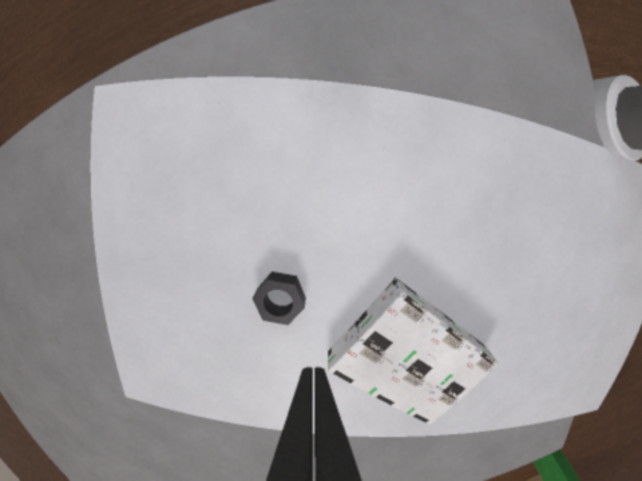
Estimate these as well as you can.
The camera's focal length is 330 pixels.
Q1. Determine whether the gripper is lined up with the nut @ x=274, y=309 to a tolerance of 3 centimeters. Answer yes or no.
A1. no

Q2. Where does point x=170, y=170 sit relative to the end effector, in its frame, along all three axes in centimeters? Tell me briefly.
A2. You'd move 12.2 centimeters left, 9.6 centimeters up and 12.8 centimeters forward.

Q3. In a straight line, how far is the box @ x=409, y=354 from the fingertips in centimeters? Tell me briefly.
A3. The fingertips are 13.3 centimeters from the box @ x=409, y=354.

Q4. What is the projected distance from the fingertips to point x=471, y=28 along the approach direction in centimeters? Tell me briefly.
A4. 11.7 centimeters.

